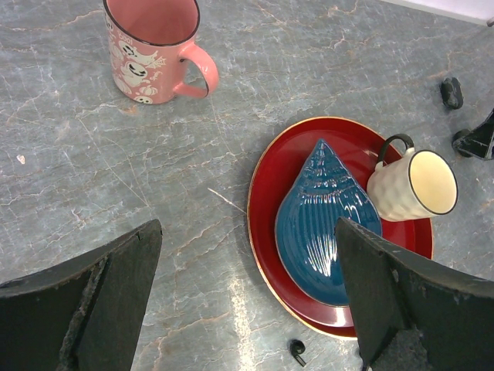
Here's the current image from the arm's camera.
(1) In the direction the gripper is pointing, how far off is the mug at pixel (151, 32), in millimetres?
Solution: roughly 276 millimetres
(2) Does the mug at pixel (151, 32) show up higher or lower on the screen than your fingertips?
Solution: higher
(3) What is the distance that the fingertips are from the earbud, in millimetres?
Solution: roughly 282 millimetres
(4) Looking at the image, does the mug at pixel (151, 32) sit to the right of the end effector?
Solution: no
